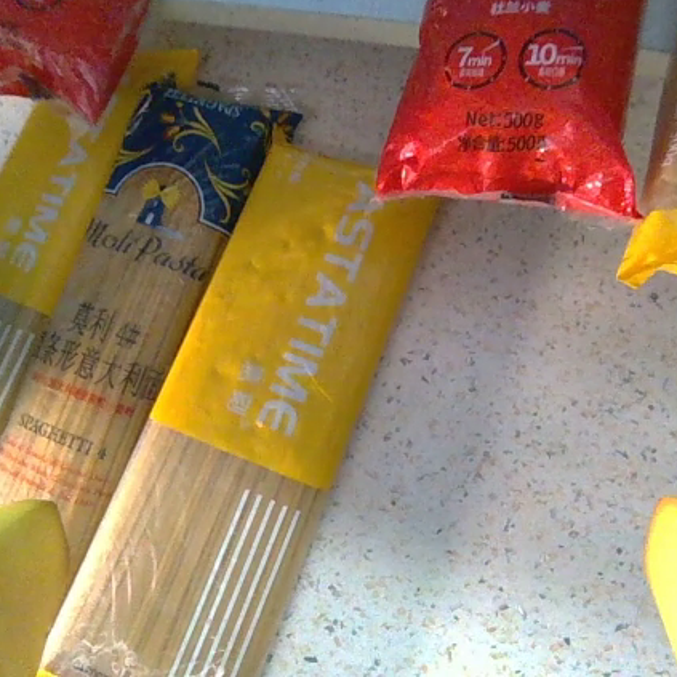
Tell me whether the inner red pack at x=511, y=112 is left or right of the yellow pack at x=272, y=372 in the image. Right.
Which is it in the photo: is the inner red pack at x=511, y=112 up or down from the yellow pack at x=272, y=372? Up.
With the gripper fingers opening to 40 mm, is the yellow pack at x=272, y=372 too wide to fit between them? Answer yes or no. Yes.
